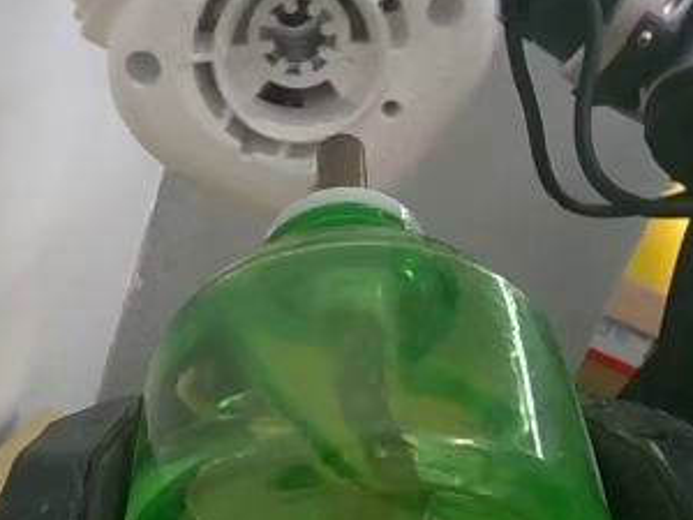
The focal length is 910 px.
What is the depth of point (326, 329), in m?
0.078
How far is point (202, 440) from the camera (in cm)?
7.3
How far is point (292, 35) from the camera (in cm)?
14.3
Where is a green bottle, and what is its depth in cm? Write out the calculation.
Pixel: (370, 514)
Edge pixels: (137, 448), (590, 448)
Size in the image = 590 - 137 = 453 px
Real size ≈ 3.8 cm
Distance from the camera = focal length · real size / size in the image = 910 · 3.8 / 453 = 7.6 cm
